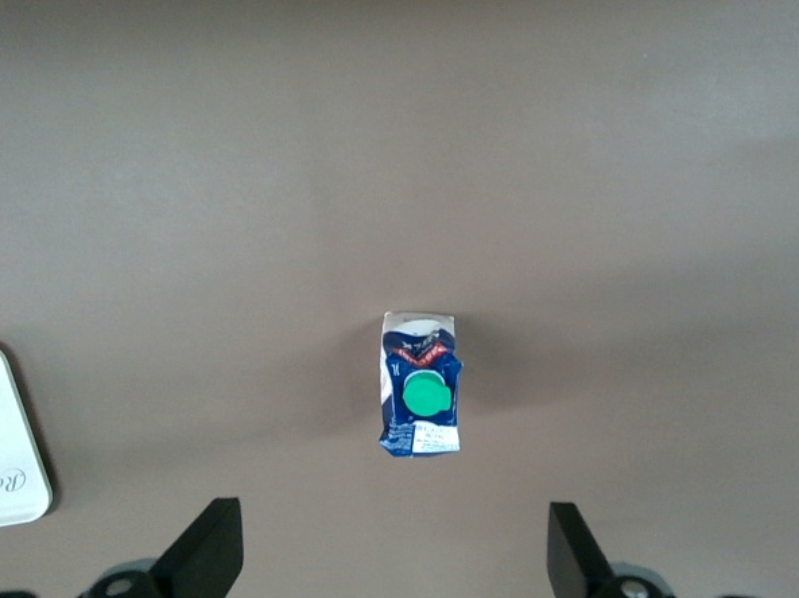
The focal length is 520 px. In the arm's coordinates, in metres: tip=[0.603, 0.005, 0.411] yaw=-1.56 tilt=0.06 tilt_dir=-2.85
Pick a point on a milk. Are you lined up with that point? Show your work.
Milk: at (419, 389)
Spot straight below the gripper: (413, 330)
Offset right in the picture ≈ 0.006 m
Offset up in the picture ≈ -0.028 m
Picture right, in the arm's axes = (cos(yaw), sin(yaw)) = (cos(-1.56), sin(-1.56)) = (0.011, -1.000)
Picture up, in the arm's axes = (-sin(yaw), cos(yaw)) = (1.000, 0.011)
Move = offset right × picture right + offset up × picture up = 0.006 × (0.011, -1.000) + (-0.028) × (1.000, 0.011) = (-0.028, -0.006) m
Target = tip + move = (0.603, 0.005) + (-0.028, -0.006) = (0.575, -0.001) m
Distance to move = √((-0.028)² + (-0.006)²) = 0.029 m
Lined up (within 0.02 m)? 0.029 ≥ 0.02, so no
